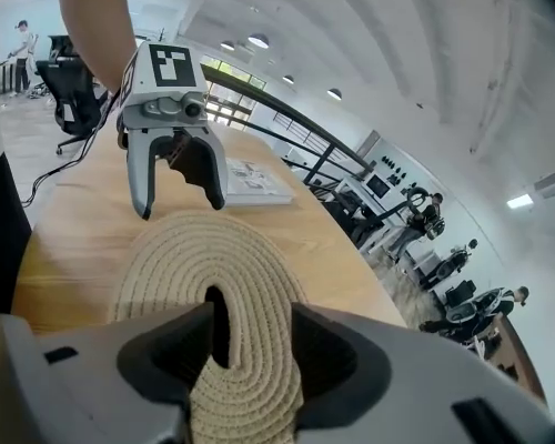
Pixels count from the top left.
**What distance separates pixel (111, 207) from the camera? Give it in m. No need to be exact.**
0.22 m

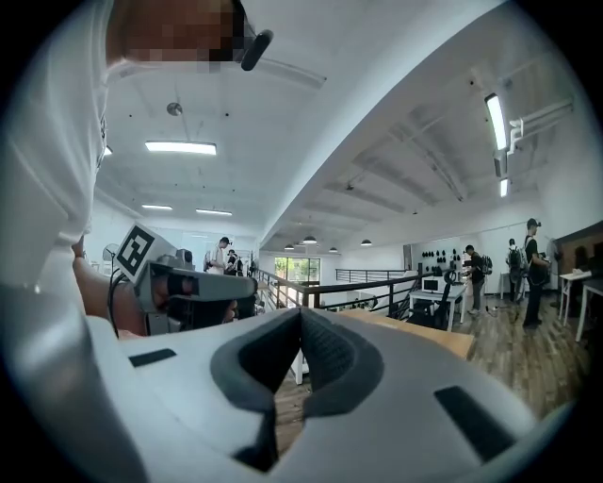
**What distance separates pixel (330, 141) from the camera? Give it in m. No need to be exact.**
1.09 m

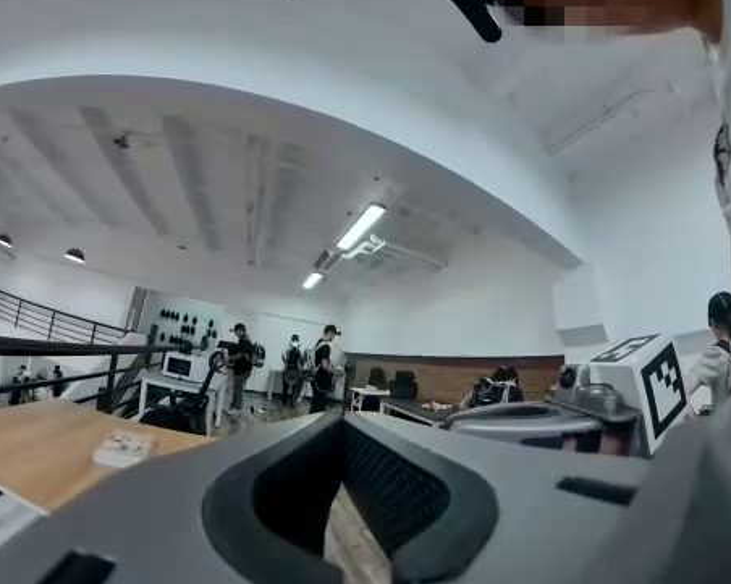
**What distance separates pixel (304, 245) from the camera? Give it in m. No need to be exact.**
4.85 m

